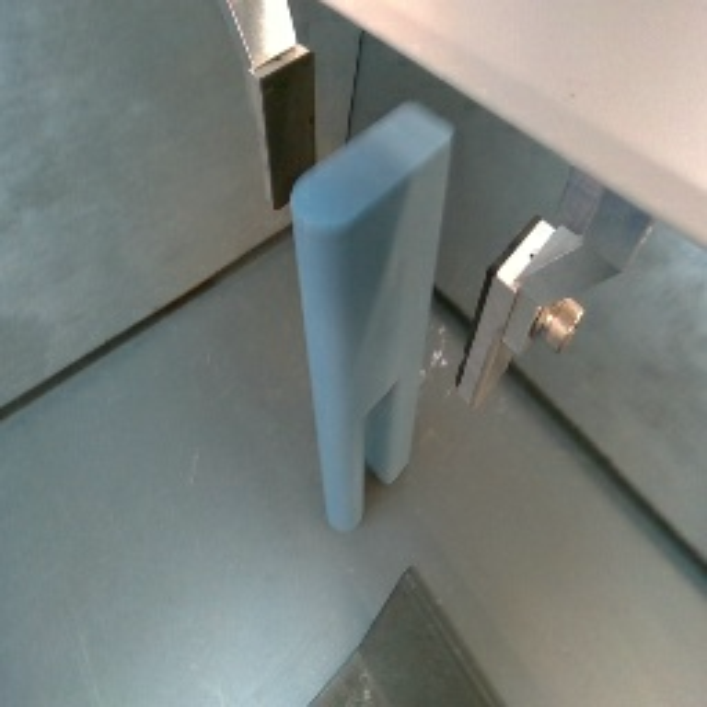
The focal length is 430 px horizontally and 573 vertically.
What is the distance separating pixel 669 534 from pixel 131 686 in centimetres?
26.9

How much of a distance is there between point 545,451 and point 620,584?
59 mm

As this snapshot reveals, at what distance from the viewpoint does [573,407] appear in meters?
0.240

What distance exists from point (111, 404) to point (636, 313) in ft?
0.997

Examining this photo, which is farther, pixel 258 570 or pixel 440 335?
pixel 440 335

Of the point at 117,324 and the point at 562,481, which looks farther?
the point at 117,324

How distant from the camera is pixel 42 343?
26.4cm

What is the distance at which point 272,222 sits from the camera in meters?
0.324

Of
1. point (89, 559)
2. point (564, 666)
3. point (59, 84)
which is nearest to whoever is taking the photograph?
point (564, 666)

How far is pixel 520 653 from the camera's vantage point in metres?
0.197

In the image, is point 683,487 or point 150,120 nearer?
point 683,487

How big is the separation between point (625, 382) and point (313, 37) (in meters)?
0.280

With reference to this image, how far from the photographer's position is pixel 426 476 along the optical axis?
9.42 inches

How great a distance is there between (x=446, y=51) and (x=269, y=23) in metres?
0.067

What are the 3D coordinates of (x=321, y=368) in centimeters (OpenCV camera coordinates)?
(-0.8, 0.3, 14.1)

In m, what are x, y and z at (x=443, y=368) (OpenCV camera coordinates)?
(0.062, 0.006, 0.273)

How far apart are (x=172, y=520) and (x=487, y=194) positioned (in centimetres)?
23.9

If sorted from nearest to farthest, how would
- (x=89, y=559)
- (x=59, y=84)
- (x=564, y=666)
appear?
(x=564, y=666), (x=89, y=559), (x=59, y=84)

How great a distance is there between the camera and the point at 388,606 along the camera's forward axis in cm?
18.3

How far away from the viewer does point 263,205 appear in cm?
32.0

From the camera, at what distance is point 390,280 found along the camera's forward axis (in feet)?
0.436

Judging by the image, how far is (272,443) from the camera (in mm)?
251

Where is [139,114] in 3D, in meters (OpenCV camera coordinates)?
(-0.135, -0.119, 0.281)
